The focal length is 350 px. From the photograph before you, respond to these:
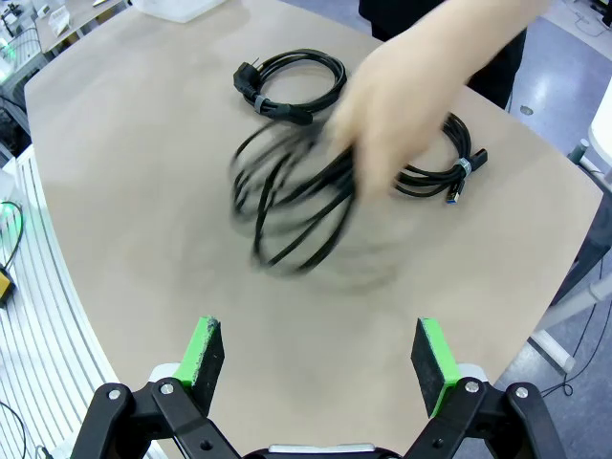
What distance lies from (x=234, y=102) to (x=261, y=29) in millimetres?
220

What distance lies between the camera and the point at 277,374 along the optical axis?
12.06 inches

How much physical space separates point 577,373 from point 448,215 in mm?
1218

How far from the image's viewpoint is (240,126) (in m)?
0.452

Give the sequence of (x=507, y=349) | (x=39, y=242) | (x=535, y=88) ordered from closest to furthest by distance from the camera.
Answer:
1. (x=507, y=349)
2. (x=39, y=242)
3. (x=535, y=88)

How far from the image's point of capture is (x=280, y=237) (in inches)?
14.53

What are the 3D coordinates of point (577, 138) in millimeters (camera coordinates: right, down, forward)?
(1497, -554, 1442)

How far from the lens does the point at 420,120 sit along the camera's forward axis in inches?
8.49

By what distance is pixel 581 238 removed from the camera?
323 millimetres

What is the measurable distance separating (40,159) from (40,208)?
0.211m

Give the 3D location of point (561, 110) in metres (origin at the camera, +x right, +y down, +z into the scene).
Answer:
(1.482, -0.743, 1.524)

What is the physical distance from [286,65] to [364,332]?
42.1cm

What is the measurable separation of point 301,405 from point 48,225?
0.685 m

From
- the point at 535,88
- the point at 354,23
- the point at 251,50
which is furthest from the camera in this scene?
the point at 354,23

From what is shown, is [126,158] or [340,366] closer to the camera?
[340,366]

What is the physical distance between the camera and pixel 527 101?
156.9cm

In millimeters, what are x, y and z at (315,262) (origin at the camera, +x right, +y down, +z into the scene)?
(8, 24, 343)

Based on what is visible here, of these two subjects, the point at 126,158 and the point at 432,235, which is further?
the point at 126,158

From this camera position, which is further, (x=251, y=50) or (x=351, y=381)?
(x=251, y=50)

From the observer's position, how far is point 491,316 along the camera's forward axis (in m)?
0.304

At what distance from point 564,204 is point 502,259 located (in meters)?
0.131

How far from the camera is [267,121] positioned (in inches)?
17.72

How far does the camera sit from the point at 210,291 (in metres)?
0.351
